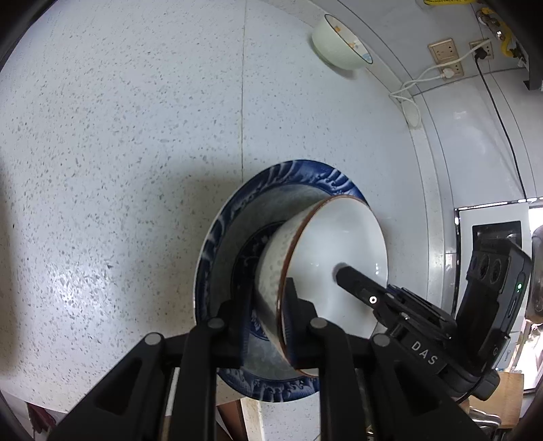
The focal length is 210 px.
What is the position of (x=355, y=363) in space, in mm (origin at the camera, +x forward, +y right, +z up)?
(64, 33, -53)

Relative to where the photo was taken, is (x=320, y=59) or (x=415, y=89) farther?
(x=415, y=89)

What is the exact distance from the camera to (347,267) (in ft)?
0.60

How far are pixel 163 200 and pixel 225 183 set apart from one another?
0.05 metres

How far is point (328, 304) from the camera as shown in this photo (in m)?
0.18

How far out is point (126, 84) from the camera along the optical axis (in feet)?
0.34

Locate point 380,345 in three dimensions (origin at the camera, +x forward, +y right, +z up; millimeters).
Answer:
(63, 43, -45)

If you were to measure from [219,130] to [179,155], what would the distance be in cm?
4.0

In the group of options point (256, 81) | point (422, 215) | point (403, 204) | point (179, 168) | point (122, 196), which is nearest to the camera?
point (122, 196)

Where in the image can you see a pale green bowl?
(339, 44)

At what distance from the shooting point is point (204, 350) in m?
0.06

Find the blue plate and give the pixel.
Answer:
(271, 389)

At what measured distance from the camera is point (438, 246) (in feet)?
1.46

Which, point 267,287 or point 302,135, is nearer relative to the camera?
point 267,287

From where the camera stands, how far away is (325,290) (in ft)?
0.60

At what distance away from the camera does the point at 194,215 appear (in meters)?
0.13

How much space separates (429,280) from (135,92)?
0.69 m

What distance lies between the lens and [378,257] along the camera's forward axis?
0.575 ft

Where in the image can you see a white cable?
(431, 68)

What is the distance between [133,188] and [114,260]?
0.153 feet

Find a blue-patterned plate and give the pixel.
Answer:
(221, 244)
